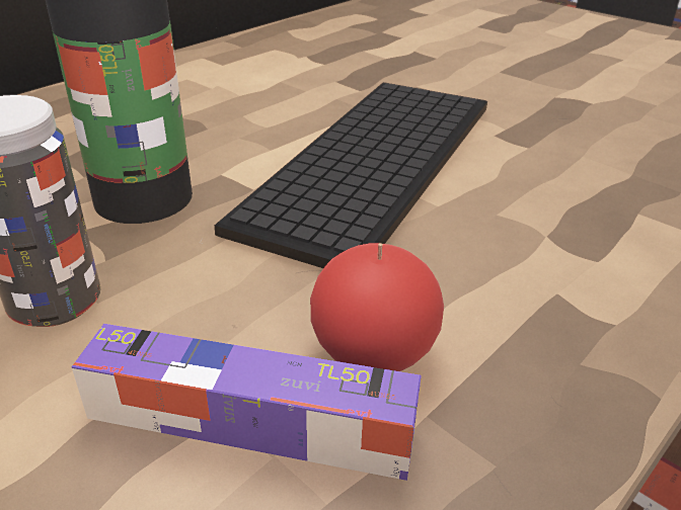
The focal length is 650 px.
[request] Along the viewing direction, how far away is the box located at (251, 399)? [centimetres] No need to be exact. Digits only.
[reply] 34
[request] From the camera, how far is pixel (610, 401)? [centimetres] No need to be exact. Digits only.
[reply] 40
[request] I need to know: is the jar located at (24, 207) nearer the camera than the keyboard located at (355, 176) is?
[reply] yes
[request] Tell me if pixel (634, 68) is beyond 140 centimetres from the camera.
[reply] no
[request] How far is pixel (392, 265) from me, looking through this camera? [centimetres] No need to be exact. Digits only.
[reply] 38
[request] I'm trying to tell which is farther from the camera, pixel (383, 220) or pixel (665, 146).
[reply] pixel (665, 146)
[request] Report the depth value at pixel (266, 224). [centimetres] No need to be exact. Digits only.
[reply] 53
